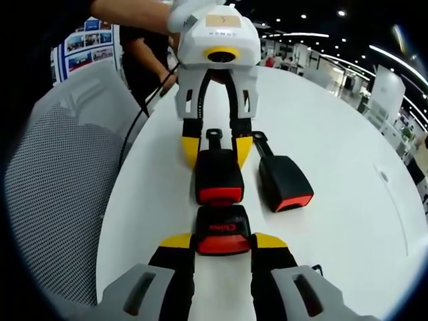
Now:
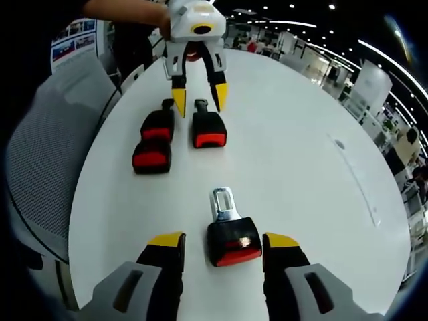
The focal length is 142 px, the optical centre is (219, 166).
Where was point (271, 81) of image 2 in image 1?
[310, 104]
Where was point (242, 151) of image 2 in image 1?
[317, 207]
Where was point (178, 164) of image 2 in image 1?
hidden
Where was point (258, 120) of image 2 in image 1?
[320, 159]
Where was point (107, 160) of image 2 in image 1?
[139, 219]
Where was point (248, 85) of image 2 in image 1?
[293, 110]
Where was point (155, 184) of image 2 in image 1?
[224, 266]
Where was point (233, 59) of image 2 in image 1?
[262, 76]
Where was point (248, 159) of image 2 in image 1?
[324, 216]
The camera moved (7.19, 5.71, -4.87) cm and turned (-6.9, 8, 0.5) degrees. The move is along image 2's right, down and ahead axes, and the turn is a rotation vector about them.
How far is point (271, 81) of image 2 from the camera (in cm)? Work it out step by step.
In image 1: (310, 104)
Lens distortion: too large to triangulate
Depth by eye ≈ 49.1 cm
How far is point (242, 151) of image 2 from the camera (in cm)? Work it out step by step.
In image 1: (317, 207)
Lens distortion: too large to triangulate
Depth by eye ≈ 22.1 cm
